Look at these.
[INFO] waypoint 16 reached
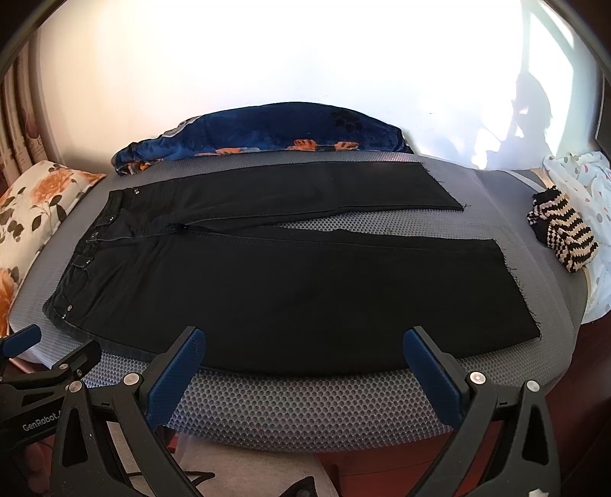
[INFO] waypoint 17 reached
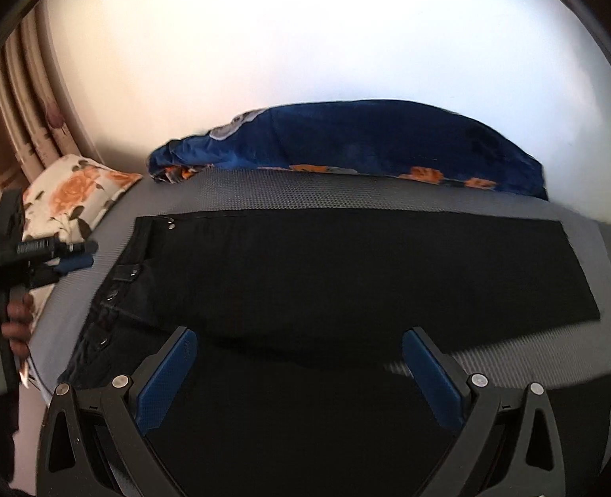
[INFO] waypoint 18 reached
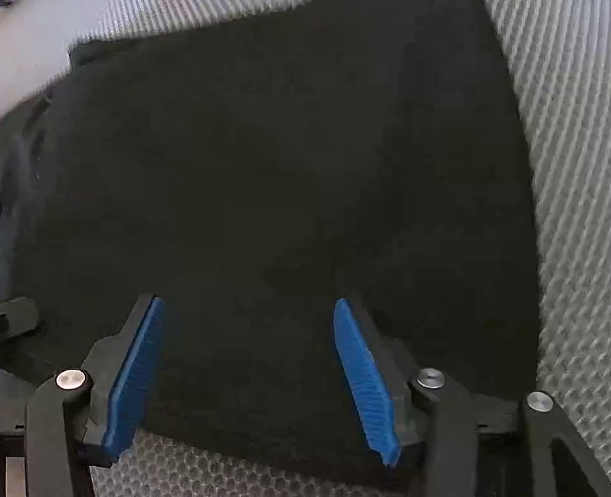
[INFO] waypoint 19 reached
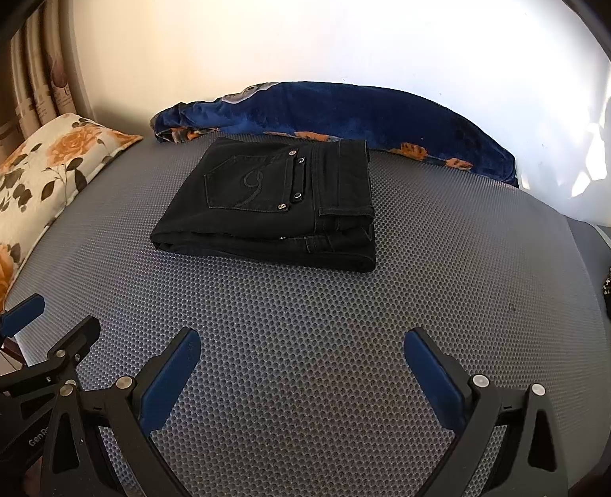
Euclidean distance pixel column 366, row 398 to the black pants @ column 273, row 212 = 0.200 meters
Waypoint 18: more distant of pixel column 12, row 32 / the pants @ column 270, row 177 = Pixel column 12, row 32
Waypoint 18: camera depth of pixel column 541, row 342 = 0.114 meters
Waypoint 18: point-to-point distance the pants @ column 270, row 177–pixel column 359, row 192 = 0.039 meters
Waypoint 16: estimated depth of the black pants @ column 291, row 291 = 0.253 meters
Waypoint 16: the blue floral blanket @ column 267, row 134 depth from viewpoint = 0.474 meters
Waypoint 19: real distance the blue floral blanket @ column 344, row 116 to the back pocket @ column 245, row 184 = 0.216 meters
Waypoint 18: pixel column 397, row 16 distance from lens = 0.156 meters
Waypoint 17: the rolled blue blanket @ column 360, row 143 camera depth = 0.321 meters
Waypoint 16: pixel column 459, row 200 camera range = 0.388 meters
